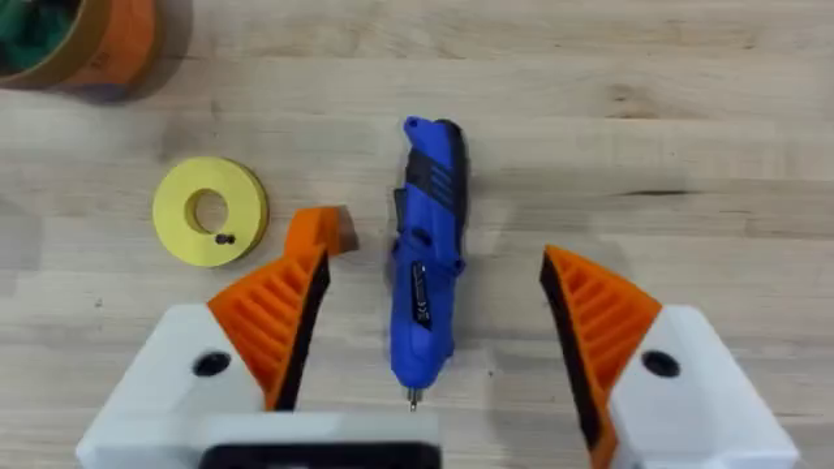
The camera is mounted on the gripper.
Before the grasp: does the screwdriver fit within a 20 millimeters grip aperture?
No
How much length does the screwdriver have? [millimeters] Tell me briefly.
Maybe 217 millimeters.
